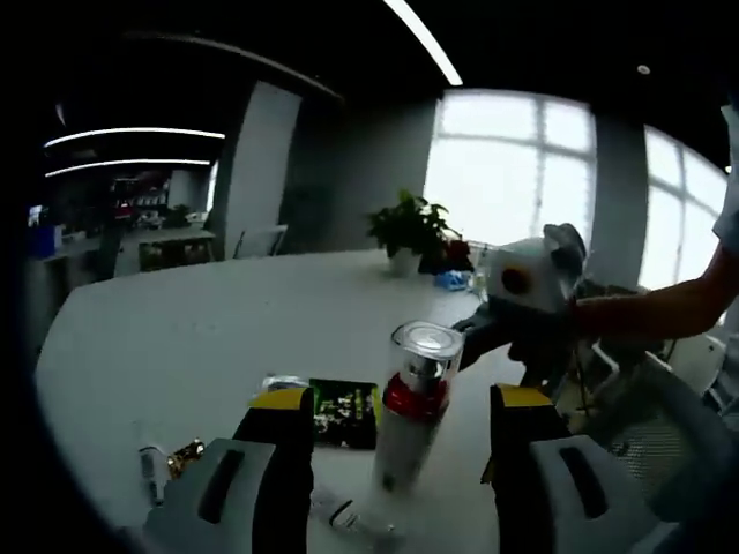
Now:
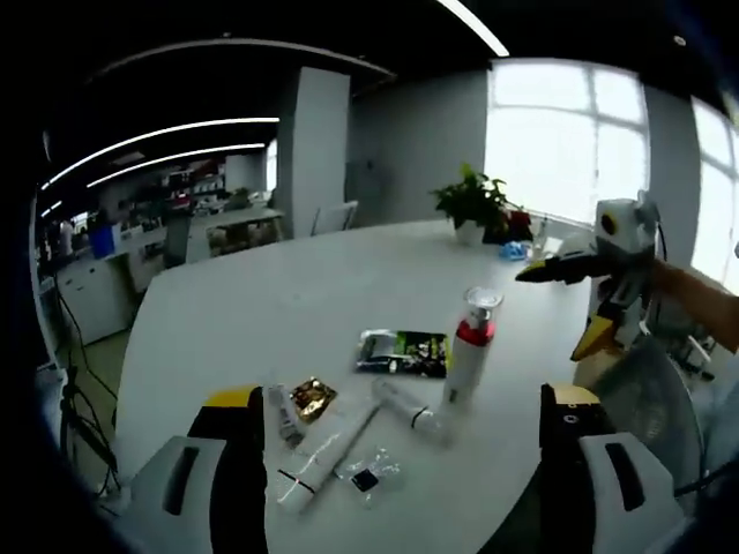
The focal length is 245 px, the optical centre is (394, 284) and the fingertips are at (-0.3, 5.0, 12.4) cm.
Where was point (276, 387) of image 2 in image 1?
[149, 449]
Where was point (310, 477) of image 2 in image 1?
out of view
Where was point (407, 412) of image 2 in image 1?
[321, 510]
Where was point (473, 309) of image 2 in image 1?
[414, 361]
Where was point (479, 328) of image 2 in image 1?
[424, 392]
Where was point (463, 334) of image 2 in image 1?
[397, 401]
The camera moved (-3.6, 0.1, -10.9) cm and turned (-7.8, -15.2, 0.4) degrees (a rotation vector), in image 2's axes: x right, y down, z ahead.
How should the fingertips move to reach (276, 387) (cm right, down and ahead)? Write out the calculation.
In image 1: (149, 449)
Lens distortion: too large to triangulate
Depth by eye ≈ 27.5 cm
Right of the camera ≈ -15.5 cm
Down from the camera ≈ 13.5 cm
Offset = (right, down, depth) - fingertips = (-15.5, 13.5, 27.5) - (-0.3, 5.0, 12.4) = (-15.2, 8.5, 15.1) cm
If I closed now, would that point be between the fingertips? no
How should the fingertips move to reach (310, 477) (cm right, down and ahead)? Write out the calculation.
In image 1: out of view, so can't triangulate
Depth by eye ≈ 17.1 cm
Right of the camera ≈ -8.1 cm
Down from the camera ≈ 18.6 cm
Offset = (right, down, depth) - fingertips = (-8.1, 18.6, 17.1) - (-0.3, 5.0, 12.4) = (-7.8, 13.6, 4.7) cm
If I closed now, would that point be between the fingertips? no
